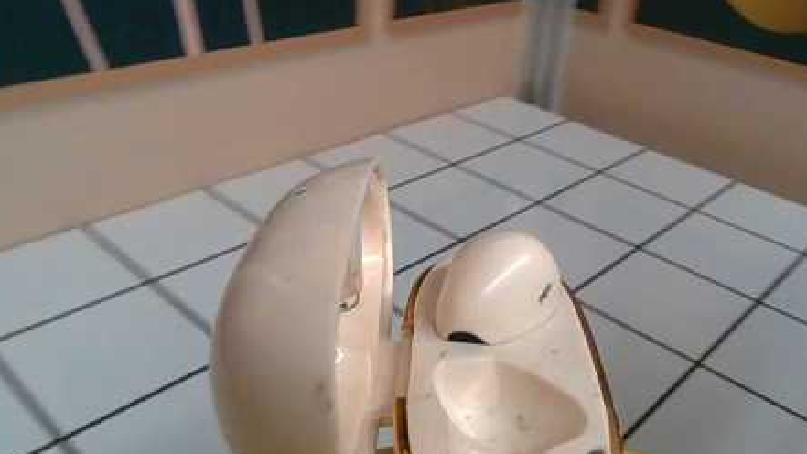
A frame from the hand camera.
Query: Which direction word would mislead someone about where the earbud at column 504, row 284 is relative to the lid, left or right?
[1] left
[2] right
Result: [1]
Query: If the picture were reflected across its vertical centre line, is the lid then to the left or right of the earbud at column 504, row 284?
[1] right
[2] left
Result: [1]
